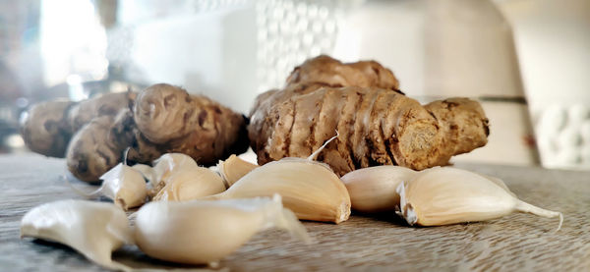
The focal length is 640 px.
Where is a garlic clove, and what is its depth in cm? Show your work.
Pixel: (207, 228)
Endpoints: (135, 236), (296, 218)
Size in pixels = sqrt((296 - 135)^2 + (236 - 218)^2) = 162 px
Physical size ≈ 3.2 cm
Distance = focal length * physical size / size in pixels = 640 * 3.2 / 162 = 12.6 cm
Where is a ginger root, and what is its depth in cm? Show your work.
Pixel: (362, 126)
Endpoints: (252, 118), (488, 132)
Size in pixels = sqrt((488 - 252)^2 + (132 - 118)^2) = 236 px
Physical size ≈ 8.3 cm
Distance = focal length * physical size / size in pixels = 640 * 8.3 / 236 = 22.5 cm
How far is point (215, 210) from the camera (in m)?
0.128
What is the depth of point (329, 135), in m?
0.223
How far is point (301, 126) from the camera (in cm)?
22.5
